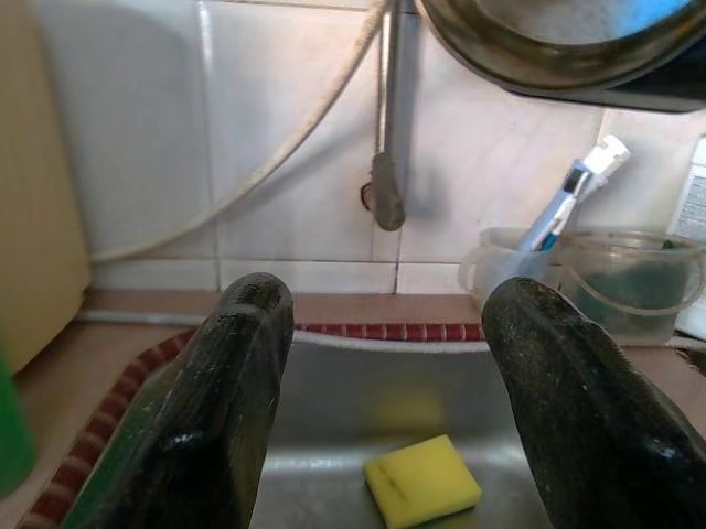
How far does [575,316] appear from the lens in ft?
0.260

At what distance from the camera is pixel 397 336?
421 mm

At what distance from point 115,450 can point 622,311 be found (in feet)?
1.413

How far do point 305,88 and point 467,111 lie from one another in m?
0.156

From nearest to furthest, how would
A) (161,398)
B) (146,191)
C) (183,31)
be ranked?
(161,398)
(183,31)
(146,191)

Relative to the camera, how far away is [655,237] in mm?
444

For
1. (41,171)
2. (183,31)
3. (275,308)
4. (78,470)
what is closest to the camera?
(275,308)

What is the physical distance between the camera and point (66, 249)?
1.229ft

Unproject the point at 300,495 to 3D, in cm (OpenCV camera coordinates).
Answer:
(-5.2, 22.6, 42.8)

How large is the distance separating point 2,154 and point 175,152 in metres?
0.143

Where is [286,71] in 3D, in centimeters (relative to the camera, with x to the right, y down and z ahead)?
(-6.1, -17.2, 39.7)

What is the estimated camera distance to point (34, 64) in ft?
1.108

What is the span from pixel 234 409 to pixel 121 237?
0.436 metres

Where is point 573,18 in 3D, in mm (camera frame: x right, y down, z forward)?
(167, -186, 335)

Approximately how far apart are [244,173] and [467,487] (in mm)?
367

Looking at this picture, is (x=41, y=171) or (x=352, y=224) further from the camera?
(x=352, y=224)

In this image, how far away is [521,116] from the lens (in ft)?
1.420

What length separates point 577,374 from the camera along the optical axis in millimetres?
67

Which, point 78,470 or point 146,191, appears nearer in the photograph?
point 78,470

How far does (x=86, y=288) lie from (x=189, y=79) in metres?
0.234

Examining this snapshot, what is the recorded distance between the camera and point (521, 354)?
8.5 cm

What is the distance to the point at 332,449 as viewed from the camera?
452 mm

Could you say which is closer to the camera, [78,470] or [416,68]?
[78,470]
